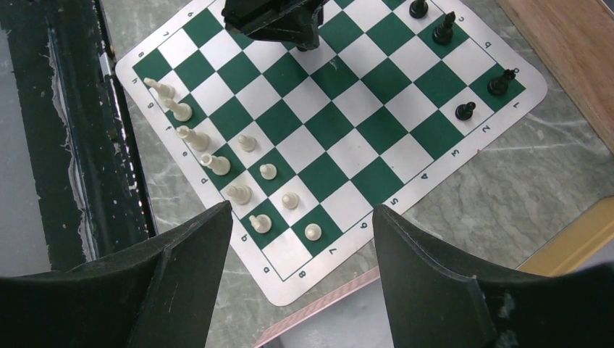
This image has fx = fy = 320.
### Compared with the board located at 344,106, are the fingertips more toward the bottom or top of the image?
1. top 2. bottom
2.

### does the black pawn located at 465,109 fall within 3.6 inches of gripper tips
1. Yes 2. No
2.

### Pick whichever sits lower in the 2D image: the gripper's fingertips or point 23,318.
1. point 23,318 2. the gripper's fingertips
1.

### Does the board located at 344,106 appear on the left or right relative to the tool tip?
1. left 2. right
2.

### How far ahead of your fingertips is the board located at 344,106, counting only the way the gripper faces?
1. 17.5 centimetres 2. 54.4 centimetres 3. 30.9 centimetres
1.

